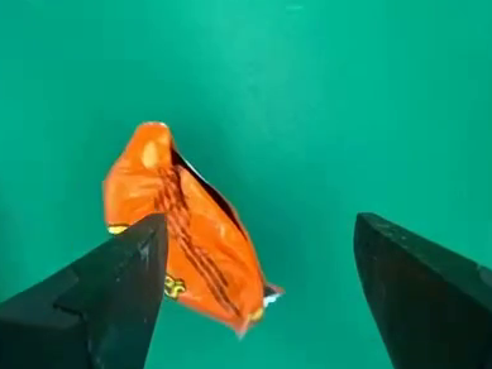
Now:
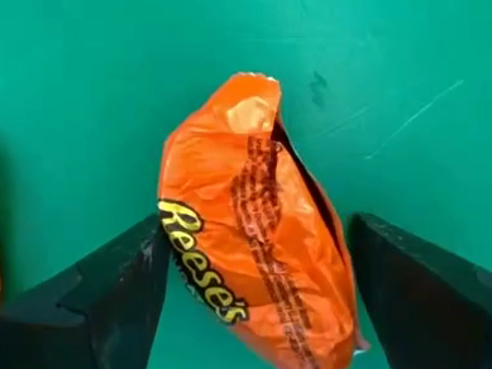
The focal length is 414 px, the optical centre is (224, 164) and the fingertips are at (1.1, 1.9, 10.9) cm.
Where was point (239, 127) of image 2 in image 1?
[149, 162]
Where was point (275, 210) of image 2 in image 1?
[188, 213]
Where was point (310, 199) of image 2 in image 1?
[212, 200]
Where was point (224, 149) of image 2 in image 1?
[143, 180]
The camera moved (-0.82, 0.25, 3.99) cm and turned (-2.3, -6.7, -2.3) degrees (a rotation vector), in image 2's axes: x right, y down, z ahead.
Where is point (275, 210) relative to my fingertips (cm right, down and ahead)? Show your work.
Same point in image 1: (188, 213)
Lens distortion: small
With the camera's turn undone = (188, 213) rotated by (2.3, 6.7, 2.3) degrees = (235, 196)
Parallax in x = 235 - 275 = -40 px
Pixels from centre = 235 - 224 = 11 px
Depth = (focal length * move right - pixels from centre * move ahead) / parallax = (414 * (-0.82) - 11 * 3.99) / (-40) = (-339.48 - 43.89) / (-40) = -383.37 / (-40) = 9.6 cm
Right of the camera = (x - centre x) * depth / focal length = (275 - 224) * 9.6 / 414 = 1.2 cm
Down from the camera = (y - centre y) * depth / focal length = (210 - 164) * 9.6 / 414 = 1.1 cm
From the fingertips = (right, down, depth) - fingertips = (1.2, 1.1, 9.6) - (1.1, 1.9, 10.9) = (0.1, -0.8, -1.3) cm
Between the fingers? maybe
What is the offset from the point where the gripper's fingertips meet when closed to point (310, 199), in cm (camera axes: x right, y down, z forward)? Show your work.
Same point in image 1: (212, 200)
Lens distortion: small
With the camera's turn undone = (212, 200) rotated by (2.3, 6.7, 2.3) degrees = (259, 184)
Parallax in x = 259 - 310 = -51 px
Pixels from centre = 259 - 224 = 35 px
Depth = (focal length * move right - pixels from centre * move ahead) / parallax = (414 * (-0.82) - 35 * 3.99) / (-51) = (-339.48 - 139.65) / (-51) = -479.13 / (-51) = 9.4 cm
Right of the camera = (x - centre x) * depth / focal length = (310 - 224) * 9.4 / 414 = 2.0 cm
Down from the camera = (y - centre y) * depth / focal length = (199 - 164) * 9.4 / 414 = 0.8 cm
From the fingertips = (right, down, depth) - fingertips = (2.0, 0.8, 9.4) - (1.1, 1.9, 10.9) = (0.9, -1.1, -1.5) cm
Between the fingers? maybe
